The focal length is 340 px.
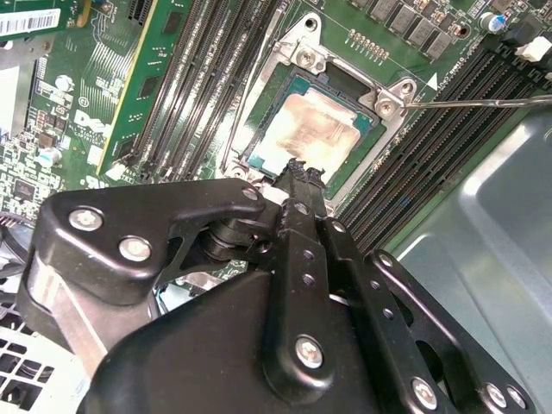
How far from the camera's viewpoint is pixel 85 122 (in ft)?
0.593

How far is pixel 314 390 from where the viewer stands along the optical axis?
57 millimetres

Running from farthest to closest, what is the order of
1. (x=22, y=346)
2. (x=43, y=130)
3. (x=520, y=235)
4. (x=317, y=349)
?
(x=22, y=346) > (x=43, y=130) > (x=520, y=235) > (x=317, y=349)

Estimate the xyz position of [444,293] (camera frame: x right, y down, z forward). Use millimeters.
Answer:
(88, 45, 175)

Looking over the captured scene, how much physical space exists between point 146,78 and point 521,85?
0.175 m

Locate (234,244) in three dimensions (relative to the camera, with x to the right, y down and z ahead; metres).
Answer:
(-0.013, 0.012, 0.110)

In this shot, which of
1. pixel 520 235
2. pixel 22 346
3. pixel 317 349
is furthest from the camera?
pixel 22 346

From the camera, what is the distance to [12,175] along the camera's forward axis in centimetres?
20.0

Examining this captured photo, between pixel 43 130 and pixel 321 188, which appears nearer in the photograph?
pixel 321 188

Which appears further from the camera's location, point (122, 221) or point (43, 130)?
point (43, 130)

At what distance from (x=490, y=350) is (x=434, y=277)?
0.049 meters

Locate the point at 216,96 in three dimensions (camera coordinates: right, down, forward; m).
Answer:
(-0.029, -0.054, 0.170)

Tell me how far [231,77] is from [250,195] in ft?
0.259

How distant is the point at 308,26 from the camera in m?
0.154

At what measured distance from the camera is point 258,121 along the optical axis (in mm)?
176

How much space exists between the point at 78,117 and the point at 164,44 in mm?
70

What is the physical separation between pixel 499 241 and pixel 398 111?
0.079 meters

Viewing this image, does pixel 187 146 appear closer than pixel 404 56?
No

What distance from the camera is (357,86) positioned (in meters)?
0.166

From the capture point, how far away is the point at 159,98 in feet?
0.553

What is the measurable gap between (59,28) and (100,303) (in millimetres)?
122

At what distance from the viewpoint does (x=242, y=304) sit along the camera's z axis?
73mm

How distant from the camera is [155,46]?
13.8 centimetres
